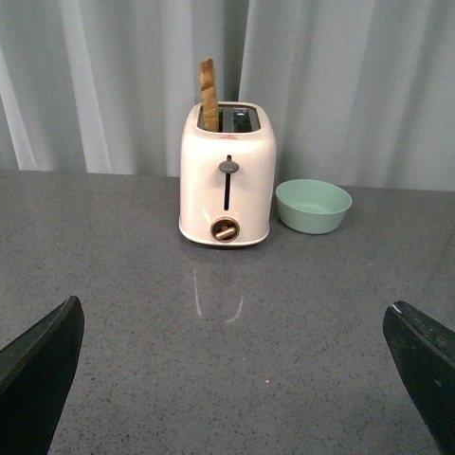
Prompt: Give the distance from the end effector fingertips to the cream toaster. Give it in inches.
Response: 14.7 inches

